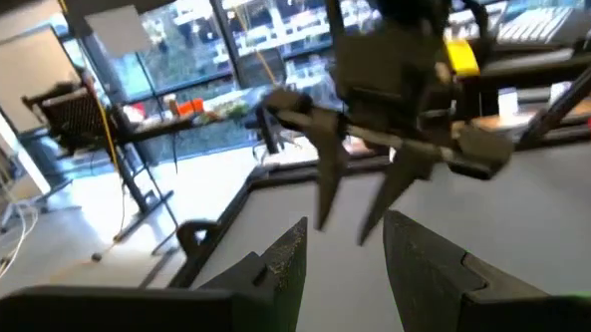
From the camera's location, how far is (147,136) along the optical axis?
81.28 inches

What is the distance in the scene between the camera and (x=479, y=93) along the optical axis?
0.796 meters

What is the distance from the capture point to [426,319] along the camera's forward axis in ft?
0.230

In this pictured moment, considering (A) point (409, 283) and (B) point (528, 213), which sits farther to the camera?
(B) point (528, 213)

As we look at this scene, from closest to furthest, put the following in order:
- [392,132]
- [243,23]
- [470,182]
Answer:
[392,132] → [470,182] → [243,23]

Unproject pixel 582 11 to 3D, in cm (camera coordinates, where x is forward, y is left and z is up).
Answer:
(87.2, -80.5, 43.3)

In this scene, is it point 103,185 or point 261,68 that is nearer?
point 261,68

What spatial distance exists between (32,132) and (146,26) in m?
1.869

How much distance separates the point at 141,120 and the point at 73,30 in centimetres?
148.6

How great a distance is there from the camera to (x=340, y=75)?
197 millimetres

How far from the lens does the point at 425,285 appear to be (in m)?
0.070

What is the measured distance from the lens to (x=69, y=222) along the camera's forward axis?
3196mm

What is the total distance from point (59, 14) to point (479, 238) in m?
4.044

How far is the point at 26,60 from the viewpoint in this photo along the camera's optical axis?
3394 mm

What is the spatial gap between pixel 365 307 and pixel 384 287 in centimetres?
3.2

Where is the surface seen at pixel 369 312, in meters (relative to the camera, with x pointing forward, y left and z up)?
(0.322, -0.075, -0.149)

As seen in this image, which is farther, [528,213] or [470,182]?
[470,182]

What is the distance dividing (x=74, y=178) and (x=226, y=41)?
2.345 m

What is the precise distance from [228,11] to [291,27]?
2.075 ft

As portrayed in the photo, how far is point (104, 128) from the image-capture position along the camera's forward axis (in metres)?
2.055

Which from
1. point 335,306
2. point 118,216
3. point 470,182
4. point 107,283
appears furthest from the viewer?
point 118,216

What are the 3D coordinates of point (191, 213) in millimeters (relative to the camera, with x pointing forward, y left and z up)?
(2629, 834, -387)

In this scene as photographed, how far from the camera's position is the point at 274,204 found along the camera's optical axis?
580 millimetres
